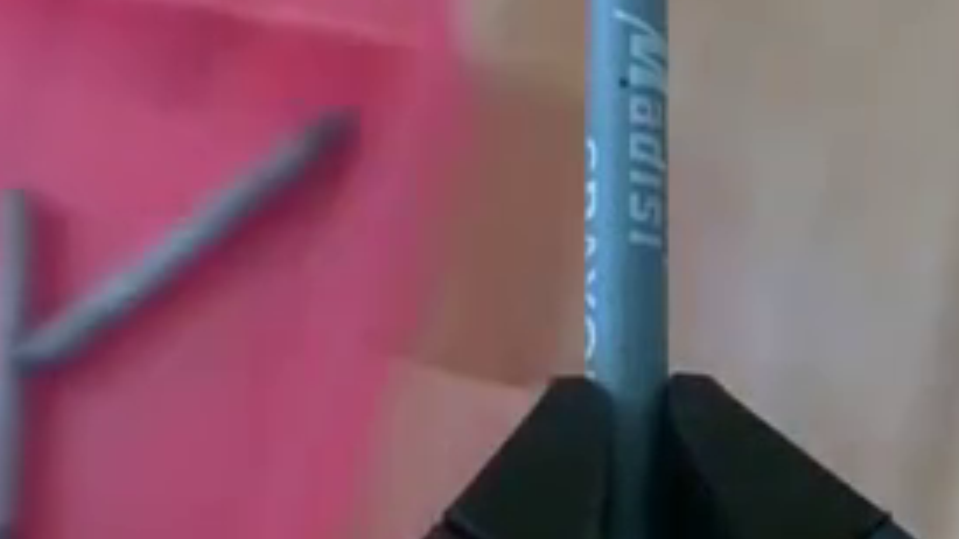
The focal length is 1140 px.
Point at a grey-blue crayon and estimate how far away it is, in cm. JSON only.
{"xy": [12, 232], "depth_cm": 25.9}
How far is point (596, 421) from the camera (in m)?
0.093
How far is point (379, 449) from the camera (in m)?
0.241
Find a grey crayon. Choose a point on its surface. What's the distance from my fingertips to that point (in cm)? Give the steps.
Where the fingertips would meet: pixel (642, 440), depth ≈ 11.0 cm
Grey crayon: pixel (120, 295), depth ≈ 24.9 cm
Ahead = object depth − fingertip depth = 24.9 − 11.0 = 13.9 cm
Right of the fingertips ≈ -10.2 cm
Down from the fingertips ≈ -0.7 cm
Distance = √(ahead² + right² + down²) = √(13.9² + (-10.2)² + (-0.7)²) = 17.3 cm
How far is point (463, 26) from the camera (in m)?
0.271
